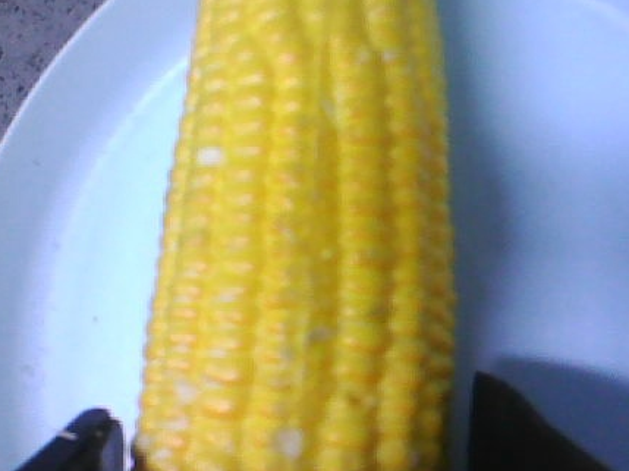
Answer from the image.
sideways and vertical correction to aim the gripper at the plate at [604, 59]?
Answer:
5.7 cm to the right, 5.8 cm up
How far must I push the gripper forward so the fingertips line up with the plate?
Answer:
4.5 cm
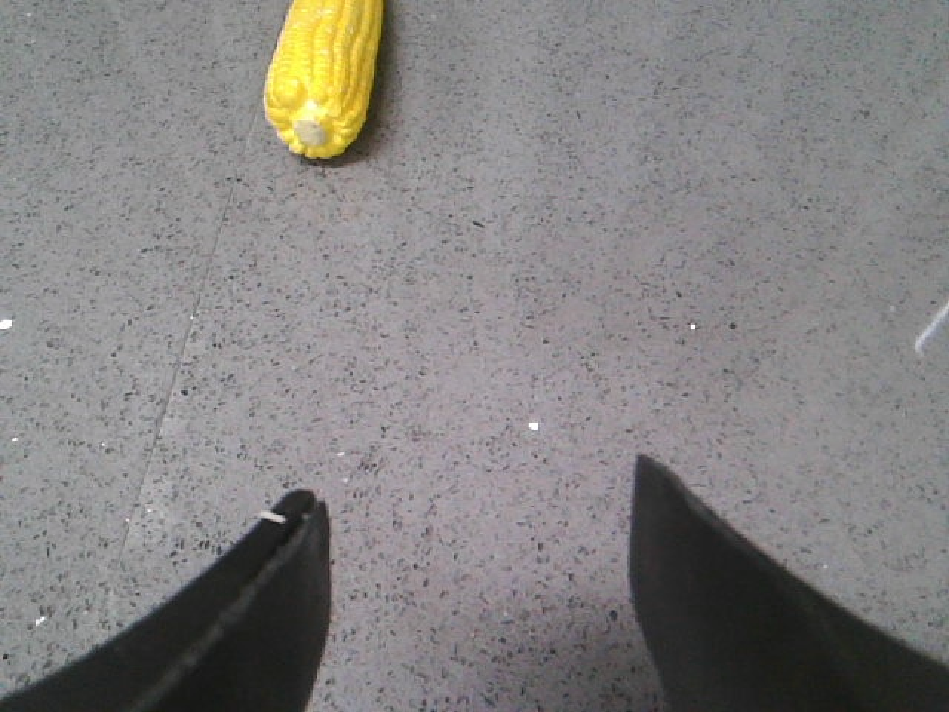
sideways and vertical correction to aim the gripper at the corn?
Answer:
7.6 cm to the left, 6.0 cm up
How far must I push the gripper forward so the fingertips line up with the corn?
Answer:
26.4 cm
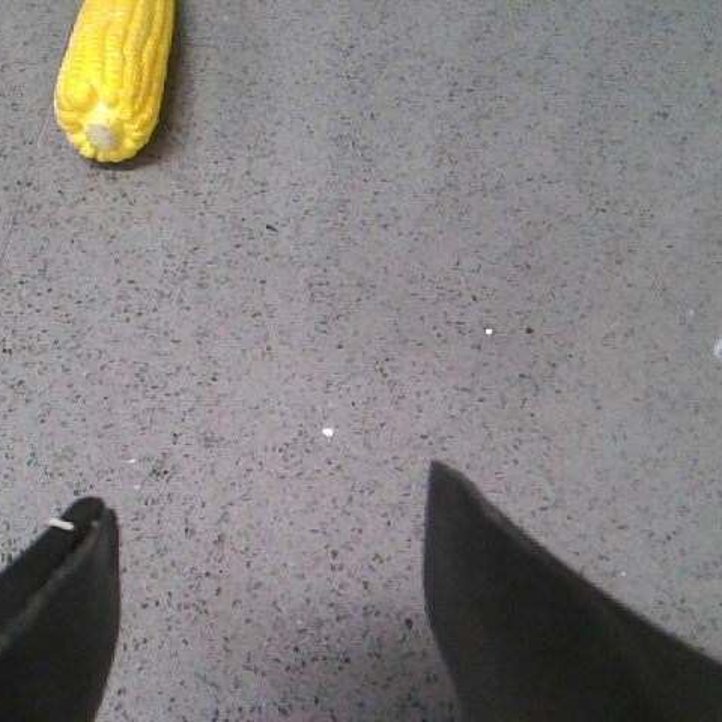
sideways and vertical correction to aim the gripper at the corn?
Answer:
7.5 cm to the left, 6.3 cm up
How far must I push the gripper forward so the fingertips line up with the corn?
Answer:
26.8 cm
